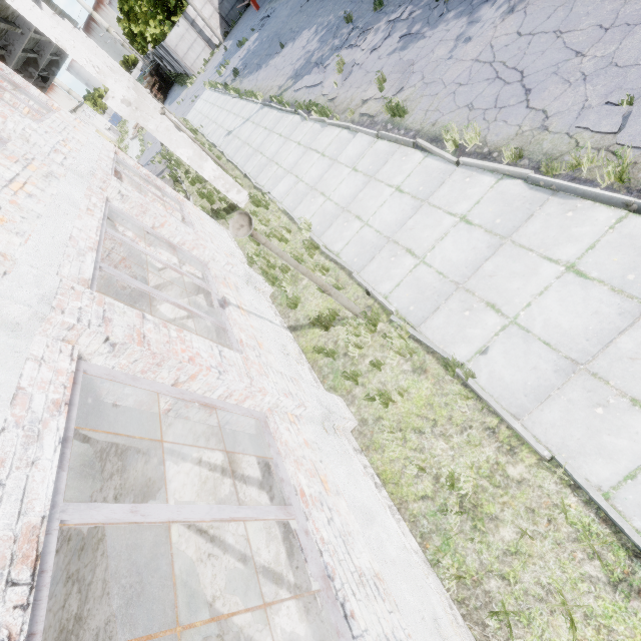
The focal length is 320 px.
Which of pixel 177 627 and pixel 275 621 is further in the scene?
pixel 177 627

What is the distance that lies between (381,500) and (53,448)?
3.83m

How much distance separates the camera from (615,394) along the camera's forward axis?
358 cm

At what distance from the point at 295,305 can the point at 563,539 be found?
5930mm

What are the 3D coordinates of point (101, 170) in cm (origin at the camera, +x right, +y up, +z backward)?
(-408, 279, -597)

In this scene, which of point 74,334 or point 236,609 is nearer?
point 74,334

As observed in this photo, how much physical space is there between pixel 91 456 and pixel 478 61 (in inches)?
538

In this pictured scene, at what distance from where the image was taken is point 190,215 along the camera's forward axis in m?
9.50

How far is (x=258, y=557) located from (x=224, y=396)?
7.40 ft

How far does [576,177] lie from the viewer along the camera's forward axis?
15.9 ft

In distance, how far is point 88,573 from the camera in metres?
6.39

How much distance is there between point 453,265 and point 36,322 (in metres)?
5.50

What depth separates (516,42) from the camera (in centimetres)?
681

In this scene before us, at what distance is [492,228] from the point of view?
5359mm

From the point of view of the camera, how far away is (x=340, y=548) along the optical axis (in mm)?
3047

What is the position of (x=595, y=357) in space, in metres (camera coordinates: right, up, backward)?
(3.28, -0.44, -3.83)

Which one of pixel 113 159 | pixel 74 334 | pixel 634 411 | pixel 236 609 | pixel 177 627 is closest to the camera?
pixel 74 334

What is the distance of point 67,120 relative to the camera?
772 cm

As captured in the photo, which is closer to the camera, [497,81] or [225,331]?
[225,331]

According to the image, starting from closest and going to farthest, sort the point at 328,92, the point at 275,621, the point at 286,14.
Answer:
the point at 275,621 < the point at 328,92 < the point at 286,14

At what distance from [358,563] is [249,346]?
10.6 ft

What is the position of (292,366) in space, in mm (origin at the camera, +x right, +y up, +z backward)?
(-507, -838, -5895)

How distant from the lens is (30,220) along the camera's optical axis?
11.6ft
